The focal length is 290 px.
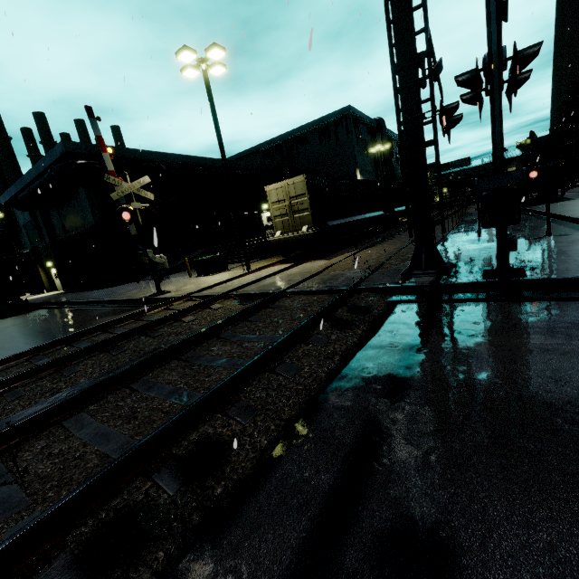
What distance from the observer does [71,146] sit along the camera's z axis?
67.3ft

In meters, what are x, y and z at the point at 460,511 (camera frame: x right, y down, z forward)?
(1.12, 1.45, 1.88)

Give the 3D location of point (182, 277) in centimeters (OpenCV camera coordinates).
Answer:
(-709, -81, 1914)

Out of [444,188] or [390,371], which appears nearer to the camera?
[390,371]

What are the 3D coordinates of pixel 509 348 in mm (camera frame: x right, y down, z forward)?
(2782, 748, 3656)

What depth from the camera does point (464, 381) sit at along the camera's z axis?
3193 mm

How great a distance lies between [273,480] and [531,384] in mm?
2706

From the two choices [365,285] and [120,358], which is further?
[365,285]

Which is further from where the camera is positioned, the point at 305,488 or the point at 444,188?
the point at 444,188

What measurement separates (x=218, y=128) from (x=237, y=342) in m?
12.1

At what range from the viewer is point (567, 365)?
3.11 m

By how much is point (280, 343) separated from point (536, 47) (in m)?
5.71

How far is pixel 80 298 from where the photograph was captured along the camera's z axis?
18.1 m

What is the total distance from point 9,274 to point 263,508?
23.6 metres

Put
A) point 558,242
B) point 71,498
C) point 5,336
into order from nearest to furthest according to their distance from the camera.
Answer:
point 71,498, point 558,242, point 5,336

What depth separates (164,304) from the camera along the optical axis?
32.8 ft

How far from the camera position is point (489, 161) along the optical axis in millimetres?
66500

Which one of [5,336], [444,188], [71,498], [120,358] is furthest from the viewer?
[444,188]

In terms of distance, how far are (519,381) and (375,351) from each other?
5.54 ft

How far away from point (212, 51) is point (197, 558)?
637 inches

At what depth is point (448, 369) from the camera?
347cm

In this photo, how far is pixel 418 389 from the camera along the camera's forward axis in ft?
10.5

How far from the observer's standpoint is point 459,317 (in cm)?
491
